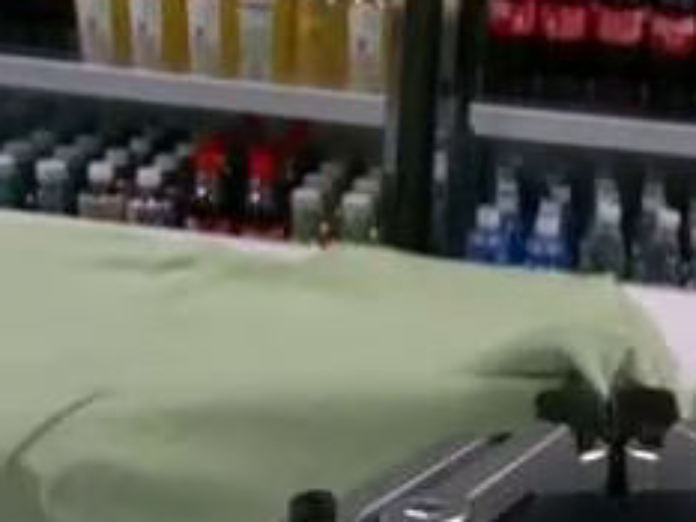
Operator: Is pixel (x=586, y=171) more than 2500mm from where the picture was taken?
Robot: No
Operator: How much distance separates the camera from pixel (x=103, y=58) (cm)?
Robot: 140.1cm
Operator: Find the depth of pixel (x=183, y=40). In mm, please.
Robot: 1374mm
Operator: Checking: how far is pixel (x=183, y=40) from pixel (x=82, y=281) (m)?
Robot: 0.864m
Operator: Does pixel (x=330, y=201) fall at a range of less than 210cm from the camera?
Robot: Yes
